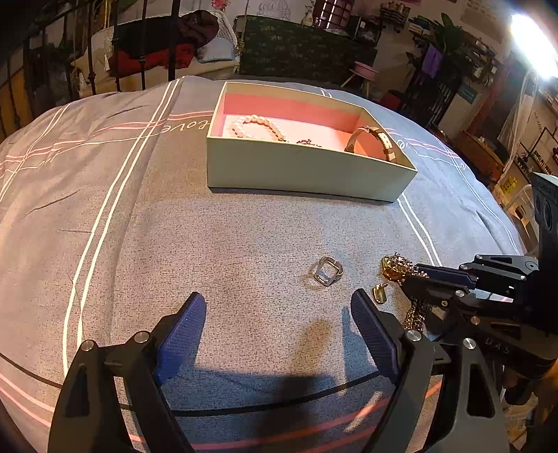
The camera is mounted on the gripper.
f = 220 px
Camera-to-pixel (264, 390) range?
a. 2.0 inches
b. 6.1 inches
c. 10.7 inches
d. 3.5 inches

d. 3.5 inches

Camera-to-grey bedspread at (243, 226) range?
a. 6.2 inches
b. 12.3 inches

a. 6.2 inches

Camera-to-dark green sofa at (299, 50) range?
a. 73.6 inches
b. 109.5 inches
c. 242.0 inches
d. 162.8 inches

a. 73.6 inches

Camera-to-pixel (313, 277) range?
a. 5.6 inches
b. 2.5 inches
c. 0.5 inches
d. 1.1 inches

a. 5.6 inches

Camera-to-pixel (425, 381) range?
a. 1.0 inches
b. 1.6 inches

b. 1.6 inches

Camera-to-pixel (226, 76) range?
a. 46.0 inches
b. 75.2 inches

a. 46.0 inches

